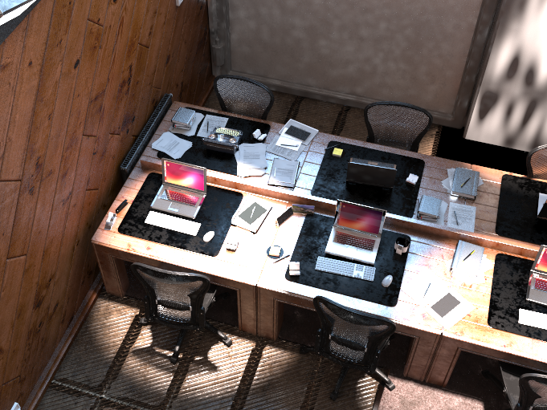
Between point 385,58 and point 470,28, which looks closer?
point 470,28

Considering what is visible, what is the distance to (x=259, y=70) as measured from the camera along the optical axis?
777 centimetres

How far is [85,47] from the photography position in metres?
4.98

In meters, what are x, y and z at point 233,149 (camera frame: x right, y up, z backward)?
(-0.35, 0.48, -6.12)

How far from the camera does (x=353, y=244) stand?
18.0 feet

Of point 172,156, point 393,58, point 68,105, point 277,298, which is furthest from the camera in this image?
point 393,58

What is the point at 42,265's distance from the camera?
5.11m

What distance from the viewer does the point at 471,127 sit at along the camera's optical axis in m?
7.09

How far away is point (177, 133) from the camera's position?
20.8 ft

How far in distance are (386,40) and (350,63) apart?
1.60ft

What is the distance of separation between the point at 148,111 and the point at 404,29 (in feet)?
8.43

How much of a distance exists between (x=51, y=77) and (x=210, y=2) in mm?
2915

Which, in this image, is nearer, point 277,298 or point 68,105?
point 68,105

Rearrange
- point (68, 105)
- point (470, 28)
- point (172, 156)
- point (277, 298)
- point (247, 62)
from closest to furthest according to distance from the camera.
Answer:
point (68, 105) → point (277, 298) → point (172, 156) → point (470, 28) → point (247, 62)

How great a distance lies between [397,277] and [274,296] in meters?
0.93

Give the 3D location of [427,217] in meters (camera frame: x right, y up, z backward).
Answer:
(1.22, -0.10, -5.69)

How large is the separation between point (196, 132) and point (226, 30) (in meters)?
1.63

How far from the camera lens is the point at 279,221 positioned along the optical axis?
565cm

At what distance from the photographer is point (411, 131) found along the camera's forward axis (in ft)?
20.6

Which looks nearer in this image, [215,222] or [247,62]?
[215,222]

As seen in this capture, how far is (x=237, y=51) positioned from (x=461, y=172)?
116 inches

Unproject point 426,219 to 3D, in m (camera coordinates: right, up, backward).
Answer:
(1.22, -0.12, -5.72)

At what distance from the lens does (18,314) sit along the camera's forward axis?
4.94 metres
